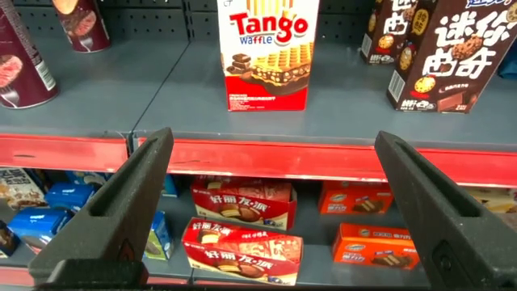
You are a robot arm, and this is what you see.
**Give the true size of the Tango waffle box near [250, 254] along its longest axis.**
0.223 meters.

